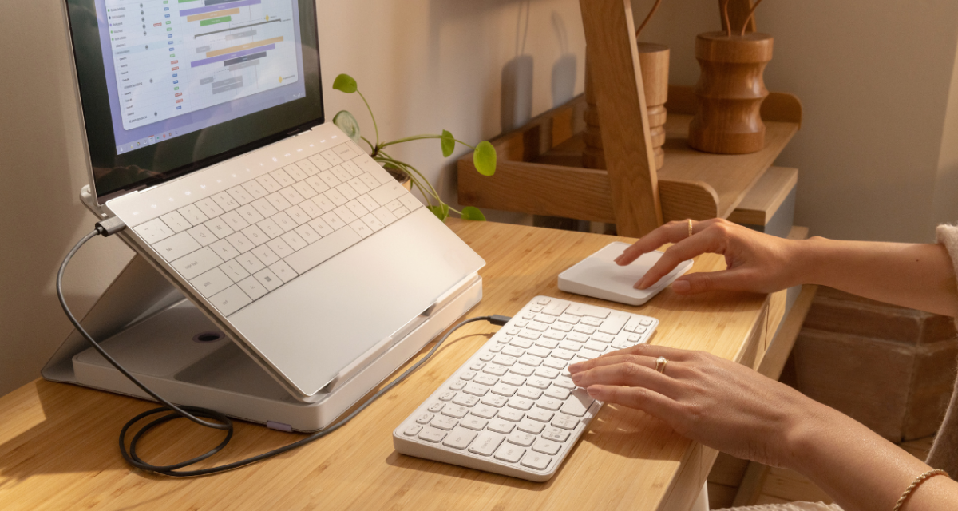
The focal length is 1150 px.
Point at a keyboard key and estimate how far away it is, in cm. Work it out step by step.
Location: (322, 250)
Edge pixels: (290, 266), (355, 233)
Apparent size = sqrt((355 - 290)^2 + (266 - 233)^2) = 73 px
Actual size ≈ 5.9 cm
Depth = focal length * actual size / apparent size = 1150 * 5.9 / 73 = 92.9 cm
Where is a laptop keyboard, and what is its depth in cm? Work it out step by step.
Location: (277, 224)
Edge pixels: (168, 262), (397, 184)
Apparent size = sqrt((397 - 168)^2 + (262 - 184)^2) = 242 px
Actual size ≈ 19.5 cm
Depth = focal length * actual size / apparent size = 1150 * 19.5 / 242 = 92.7 cm
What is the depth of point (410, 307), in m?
0.949
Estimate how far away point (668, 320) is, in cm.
101.0
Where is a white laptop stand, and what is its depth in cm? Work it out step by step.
Location: (215, 359)
Edge pixels: (61, 348), (468, 310)
Apparent size = sqrt((468 - 61)^2 + (348 - 310)^2) = 409 px
Actual size ≈ 32.0 cm
Depth = focal length * actual size / apparent size = 1150 * 32.0 / 409 = 90.0 cm
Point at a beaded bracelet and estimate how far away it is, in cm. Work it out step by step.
Location: (916, 485)
Edge pixels: (892, 509), (943, 469)
Apparent size = sqrt((943 - 892)^2 + (509 - 469)^2) = 65 px
Actual size ≈ 4.6 cm
Depth = focal length * actual size / apparent size = 1150 * 4.6 / 65 = 81.4 cm
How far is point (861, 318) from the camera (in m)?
1.958
